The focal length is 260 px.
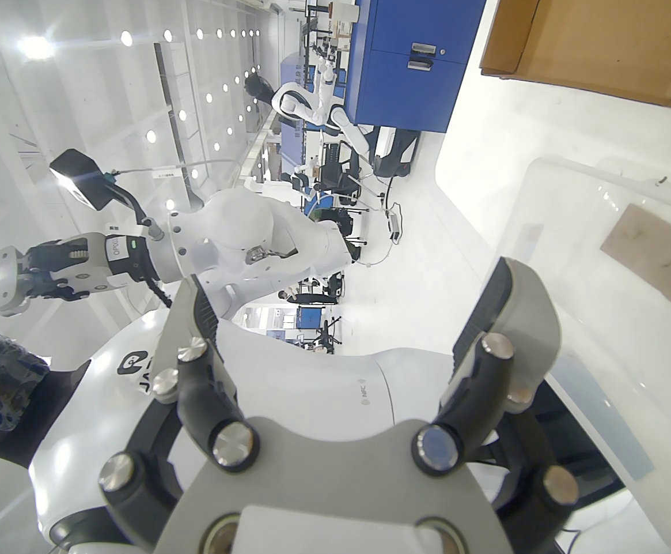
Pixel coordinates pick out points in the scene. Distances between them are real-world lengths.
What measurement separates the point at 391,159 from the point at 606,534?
2208mm

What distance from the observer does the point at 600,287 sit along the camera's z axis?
0.286 m

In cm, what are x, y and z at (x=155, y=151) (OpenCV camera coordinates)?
(-271.2, -191.8, 380.7)

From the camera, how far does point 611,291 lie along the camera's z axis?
0.905 feet

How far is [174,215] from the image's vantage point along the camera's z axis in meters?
0.274

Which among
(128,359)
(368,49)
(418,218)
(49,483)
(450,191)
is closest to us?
(49,483)

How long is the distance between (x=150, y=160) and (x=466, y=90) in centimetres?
461.3

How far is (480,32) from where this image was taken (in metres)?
0.470

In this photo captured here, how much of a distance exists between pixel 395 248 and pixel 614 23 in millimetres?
2539

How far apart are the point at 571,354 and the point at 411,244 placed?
2156mm

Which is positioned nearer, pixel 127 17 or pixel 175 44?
pixel 127 17

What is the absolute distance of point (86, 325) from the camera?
3.197 m

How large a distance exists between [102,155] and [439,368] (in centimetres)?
428.2

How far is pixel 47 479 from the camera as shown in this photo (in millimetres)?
305

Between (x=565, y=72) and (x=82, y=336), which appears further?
(x=82, y=336)

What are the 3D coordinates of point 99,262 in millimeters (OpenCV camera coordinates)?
(-235, -17, 267)

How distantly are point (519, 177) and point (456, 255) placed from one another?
1.440 m

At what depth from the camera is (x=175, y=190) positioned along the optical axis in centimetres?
430.6

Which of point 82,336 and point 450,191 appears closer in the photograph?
point 450,191

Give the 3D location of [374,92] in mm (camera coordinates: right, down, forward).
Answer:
(179, -841, 1075)

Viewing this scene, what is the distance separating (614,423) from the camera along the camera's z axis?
276 mm

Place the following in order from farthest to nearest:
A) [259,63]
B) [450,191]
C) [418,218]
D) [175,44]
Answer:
[259,63], [175,44], [418,218], [450,191]

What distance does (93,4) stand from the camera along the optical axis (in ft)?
8.622
